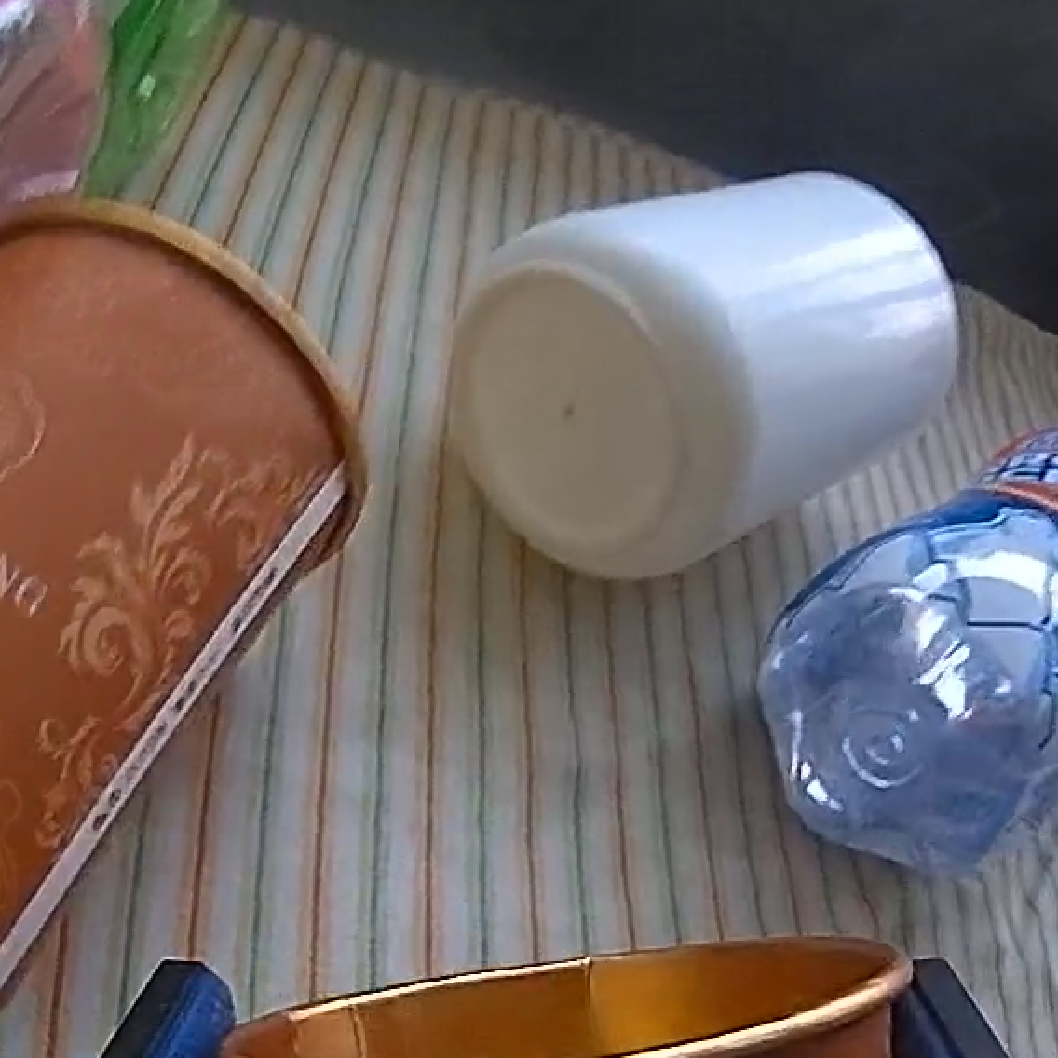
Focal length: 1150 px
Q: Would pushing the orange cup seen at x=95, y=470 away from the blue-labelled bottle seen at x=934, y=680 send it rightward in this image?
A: no
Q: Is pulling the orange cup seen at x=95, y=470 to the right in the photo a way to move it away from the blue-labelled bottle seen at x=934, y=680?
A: no
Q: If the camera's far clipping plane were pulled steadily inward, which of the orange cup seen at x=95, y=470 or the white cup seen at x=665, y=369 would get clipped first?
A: the white cup
